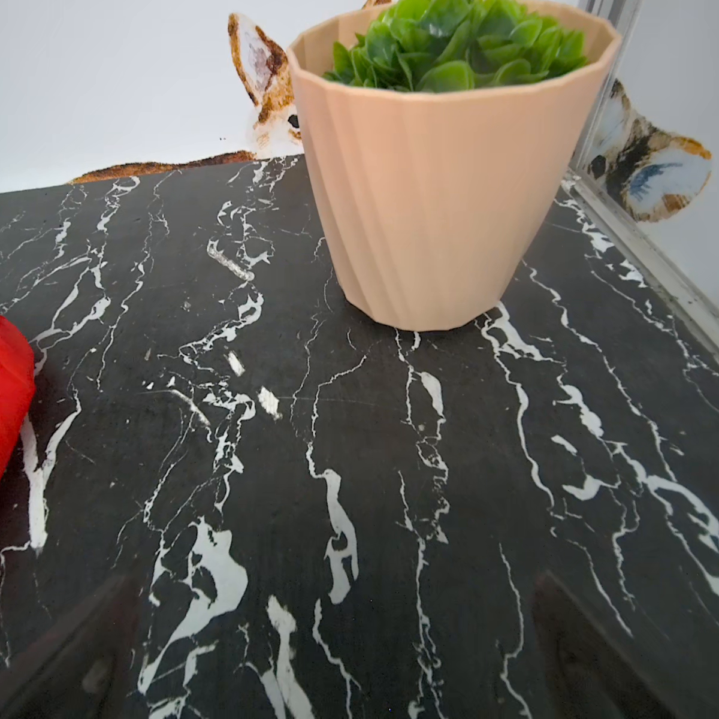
To center the potted plant on the tool axis, the gripper moves 1.4 inches right and 3.8 inches up.
Relative to the camera, the potted plant sits at a depth of 5.4 inches.
